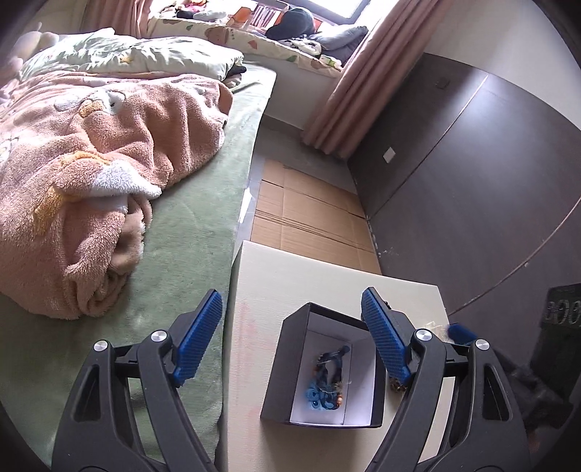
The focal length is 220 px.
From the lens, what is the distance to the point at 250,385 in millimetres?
178

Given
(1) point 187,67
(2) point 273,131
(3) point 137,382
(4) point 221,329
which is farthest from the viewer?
(2) point 273,131

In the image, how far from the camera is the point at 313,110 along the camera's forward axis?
1.495 metres

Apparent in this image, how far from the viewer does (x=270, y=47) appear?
1120 millimetres

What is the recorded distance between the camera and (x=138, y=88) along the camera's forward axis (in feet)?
0.838

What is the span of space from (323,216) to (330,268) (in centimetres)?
87.2

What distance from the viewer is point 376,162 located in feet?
4.588

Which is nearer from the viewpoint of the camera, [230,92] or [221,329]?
[221,329]

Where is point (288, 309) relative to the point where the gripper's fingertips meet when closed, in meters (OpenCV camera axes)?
(-0.002, 0.055, 0.124)

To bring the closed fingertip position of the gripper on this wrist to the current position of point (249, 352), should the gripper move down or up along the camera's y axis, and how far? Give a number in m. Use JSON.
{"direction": "down", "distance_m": 0.086}

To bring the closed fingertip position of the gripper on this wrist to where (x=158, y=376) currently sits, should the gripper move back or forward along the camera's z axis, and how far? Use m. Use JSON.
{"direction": "back", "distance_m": 0.080}

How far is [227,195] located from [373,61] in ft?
4.677

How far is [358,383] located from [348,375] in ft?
0.067

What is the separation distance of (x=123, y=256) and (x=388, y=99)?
172.6cm

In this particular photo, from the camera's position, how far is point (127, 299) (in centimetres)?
17.2

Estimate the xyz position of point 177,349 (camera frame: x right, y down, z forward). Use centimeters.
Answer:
(-4.2, 4.3, 6.6)

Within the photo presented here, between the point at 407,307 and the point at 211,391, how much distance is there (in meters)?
0.342

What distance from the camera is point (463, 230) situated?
0.701 metres

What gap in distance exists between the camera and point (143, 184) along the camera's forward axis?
20.9cm

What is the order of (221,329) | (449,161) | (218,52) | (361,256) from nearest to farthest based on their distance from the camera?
(221,329), (218,52), (449,161), (361,256)

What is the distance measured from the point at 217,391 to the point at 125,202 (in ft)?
0.683

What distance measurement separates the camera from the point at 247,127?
513mm

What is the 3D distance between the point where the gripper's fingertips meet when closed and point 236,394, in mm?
133

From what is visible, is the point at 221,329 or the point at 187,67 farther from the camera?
the point at 187,67

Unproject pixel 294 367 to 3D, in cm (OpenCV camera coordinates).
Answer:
(0.3, 11.1, 16.1)

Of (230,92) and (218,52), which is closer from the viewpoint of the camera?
(230,92)

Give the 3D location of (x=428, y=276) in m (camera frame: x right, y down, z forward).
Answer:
(0.589, 0.186, 0.810)
